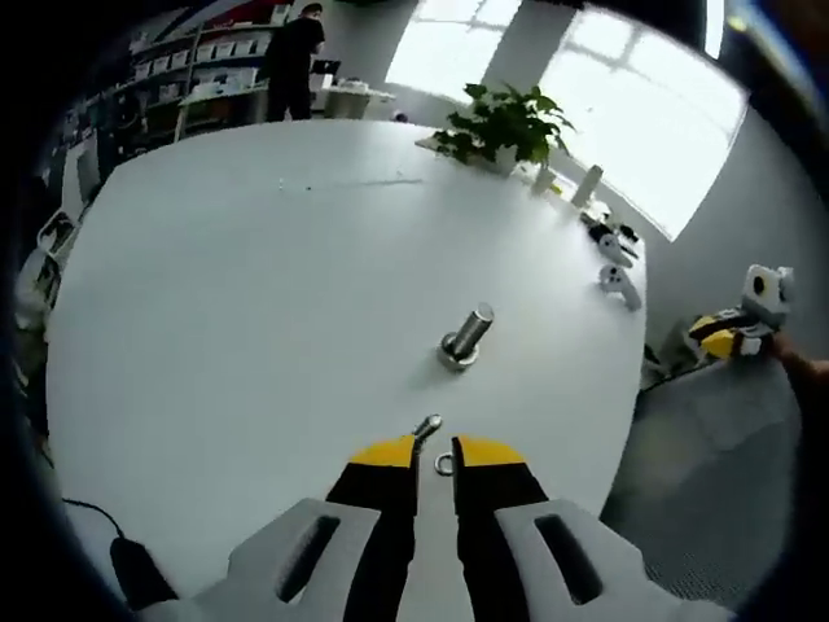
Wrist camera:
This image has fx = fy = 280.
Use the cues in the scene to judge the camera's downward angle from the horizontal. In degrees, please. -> 45
